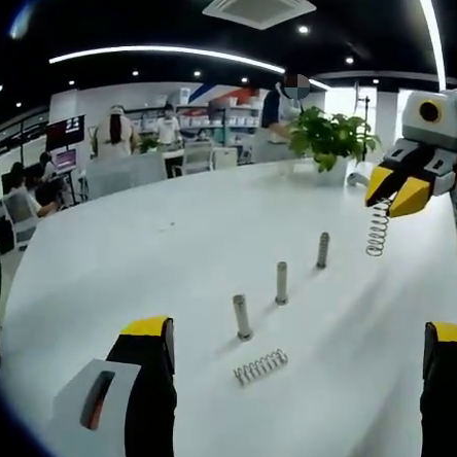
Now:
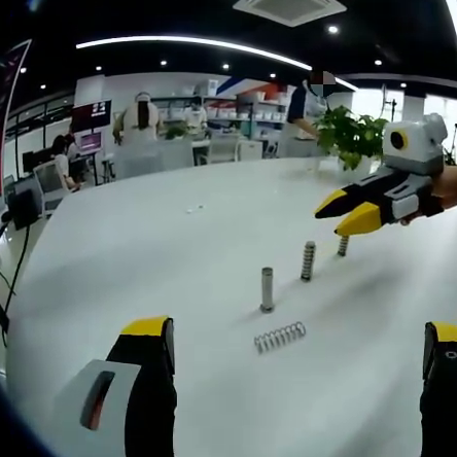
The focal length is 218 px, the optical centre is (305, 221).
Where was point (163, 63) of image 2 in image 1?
[135, 73]
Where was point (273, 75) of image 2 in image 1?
[244, 80]
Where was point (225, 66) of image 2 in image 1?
[197, 73]
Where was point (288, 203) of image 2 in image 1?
[263, 212]
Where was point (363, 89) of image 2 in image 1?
[336, 87]
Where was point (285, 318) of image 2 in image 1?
[266, 346]
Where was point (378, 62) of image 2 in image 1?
[349, 60]
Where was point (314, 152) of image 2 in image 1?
[287, 156]
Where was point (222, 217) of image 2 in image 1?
[196, 233]
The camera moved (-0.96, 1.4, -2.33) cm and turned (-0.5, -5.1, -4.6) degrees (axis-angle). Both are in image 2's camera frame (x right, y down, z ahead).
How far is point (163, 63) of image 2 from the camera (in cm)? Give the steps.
Match in image 1: (135, 73)
Lens distortion: too large to triangulate
Depth by eye ≈ 280.4 cm
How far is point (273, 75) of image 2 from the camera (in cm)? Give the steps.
Match in image 1: (244, 80)
Lens distortion: too large to triangulate
Depth by eye ≈ 438.0 cm
